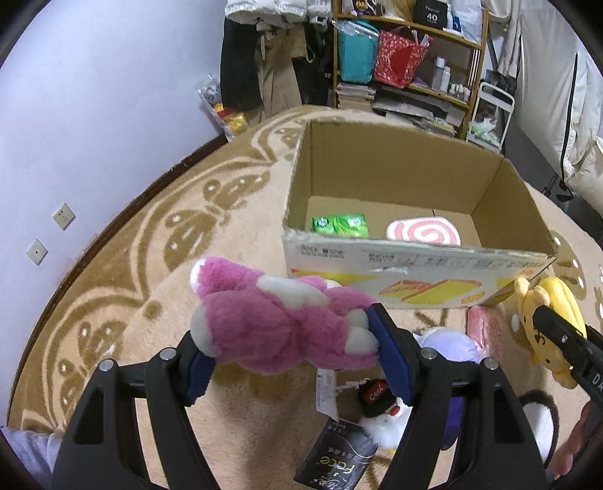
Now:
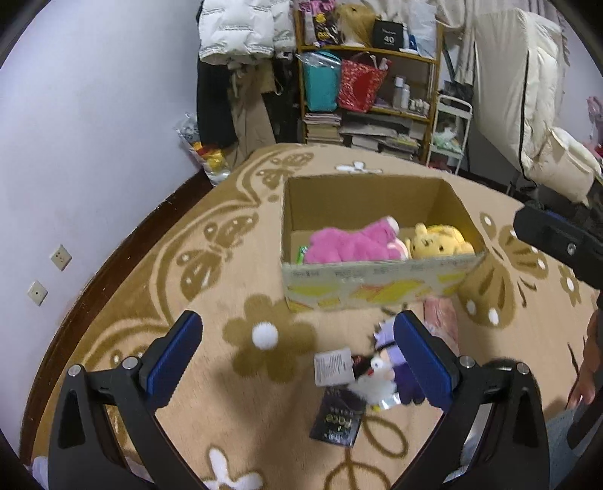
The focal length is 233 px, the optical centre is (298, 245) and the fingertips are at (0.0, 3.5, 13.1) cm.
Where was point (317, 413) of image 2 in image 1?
[310, 451]
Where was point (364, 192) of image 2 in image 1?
[405, 155]
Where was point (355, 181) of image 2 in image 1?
[396, 136]
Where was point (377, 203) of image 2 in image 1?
[418, 174]
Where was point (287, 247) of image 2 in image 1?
[301, 214]
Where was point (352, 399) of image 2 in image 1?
[361, 440]
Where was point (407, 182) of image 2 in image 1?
[462, 150]
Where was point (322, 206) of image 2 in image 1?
[350, 168]
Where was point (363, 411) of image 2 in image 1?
[372, 456]
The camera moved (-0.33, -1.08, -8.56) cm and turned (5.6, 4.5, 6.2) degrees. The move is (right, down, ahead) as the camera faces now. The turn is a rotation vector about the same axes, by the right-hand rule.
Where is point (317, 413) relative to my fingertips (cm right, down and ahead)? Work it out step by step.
Same point in image 1: (310, 451)
Lens distortion: too large to triangulate
Estimated depth ≈ 19.0 cm
Right of the camera ≈ 2.0 cm
Down from the camera ≈ 16.9 cm
From the fingertips = (right, down, depth) - fingertips = (2.0, 16.9, 19.0) - (0.0, 3.5, 13.1) = (2.0, 13.4, 5.9) cm
Between the fingers? no
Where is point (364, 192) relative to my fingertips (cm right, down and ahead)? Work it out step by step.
Same point in image 1: (405, 155)
Lens distortion: too large to triangulate
Estimated depth ≈ 31.7 cm
Right of the camera ≈ 9.5 cm
Down from the camera ≈ -7.6 cm
From the fingertips = (right, down, depth) - fingertips = (9.5, -7.6, 31.7) - (0.0, 3.5, 13.1) = (9.5, -11.1, 18.6) cm
Between the fingers? no
